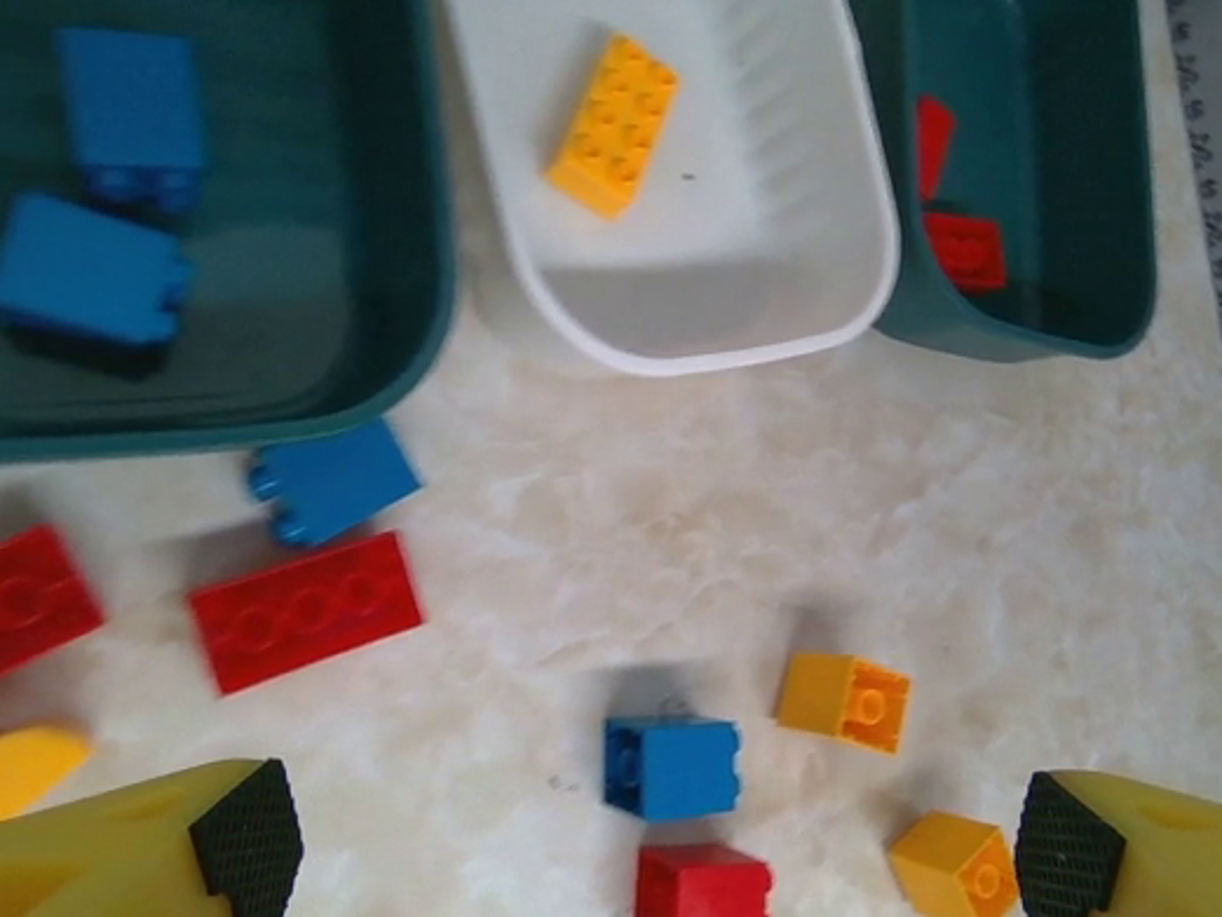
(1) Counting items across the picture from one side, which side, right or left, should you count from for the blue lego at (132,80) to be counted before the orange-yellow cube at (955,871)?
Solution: left
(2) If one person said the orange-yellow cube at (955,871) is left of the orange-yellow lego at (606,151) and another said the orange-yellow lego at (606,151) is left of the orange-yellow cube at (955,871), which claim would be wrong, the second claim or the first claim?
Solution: the first claim
